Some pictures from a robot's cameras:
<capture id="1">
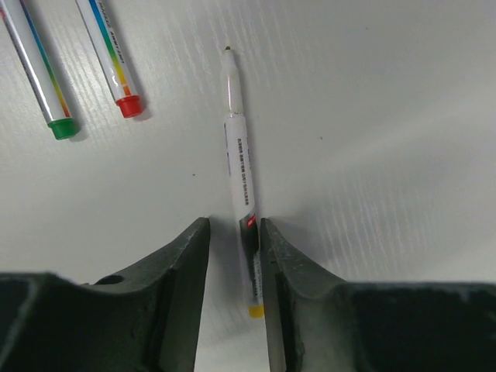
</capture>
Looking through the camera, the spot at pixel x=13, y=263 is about 15.4 cm away.
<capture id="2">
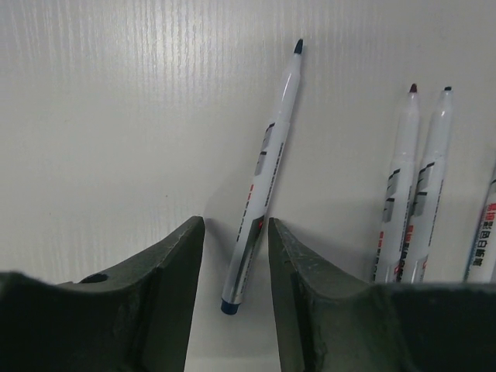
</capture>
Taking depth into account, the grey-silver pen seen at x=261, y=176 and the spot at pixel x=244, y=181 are 0.9 cm apart.
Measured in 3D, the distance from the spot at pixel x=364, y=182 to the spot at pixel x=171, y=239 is 9.0 cm.
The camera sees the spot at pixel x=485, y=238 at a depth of 13.4 cm.
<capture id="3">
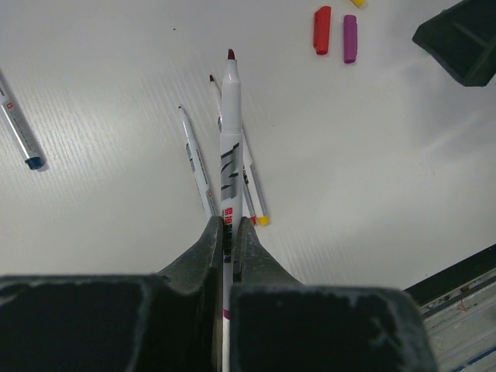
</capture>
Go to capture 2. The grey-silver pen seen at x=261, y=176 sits 14.4 cm from the camera.
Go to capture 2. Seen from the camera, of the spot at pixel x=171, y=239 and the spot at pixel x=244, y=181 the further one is the spot at pixel x=244, y=181.
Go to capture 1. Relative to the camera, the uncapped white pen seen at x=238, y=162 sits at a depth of 14.2 cm.
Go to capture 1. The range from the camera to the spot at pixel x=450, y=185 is 14.9 cm.
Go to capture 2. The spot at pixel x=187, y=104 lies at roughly 14.5 cm from the camera.
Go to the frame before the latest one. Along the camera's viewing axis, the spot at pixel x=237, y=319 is 16.0 cm out.
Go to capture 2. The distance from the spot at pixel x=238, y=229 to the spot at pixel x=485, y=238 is 11.2 cm.
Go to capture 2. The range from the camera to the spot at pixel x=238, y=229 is 15.1 cm.
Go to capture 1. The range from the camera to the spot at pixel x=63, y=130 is 13.6 cm.
